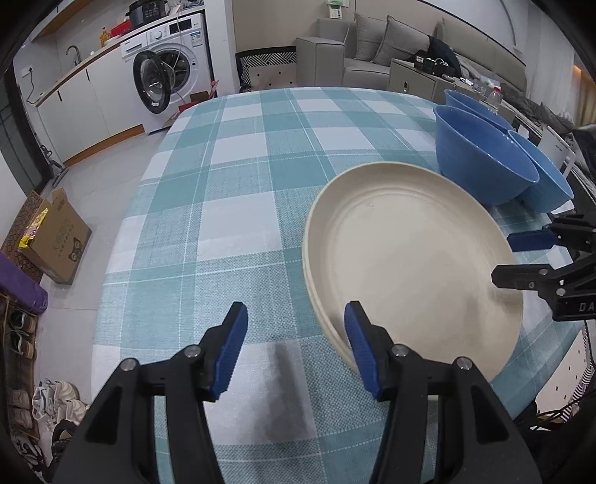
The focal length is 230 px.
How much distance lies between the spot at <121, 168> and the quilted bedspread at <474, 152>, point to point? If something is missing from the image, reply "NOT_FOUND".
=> NOT_FOUND
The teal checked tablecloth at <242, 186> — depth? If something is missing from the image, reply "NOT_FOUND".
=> 24.3 centimetres
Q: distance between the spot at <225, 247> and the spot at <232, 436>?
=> 15.4 centimetres
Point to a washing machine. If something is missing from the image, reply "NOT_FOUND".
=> <168, 71>
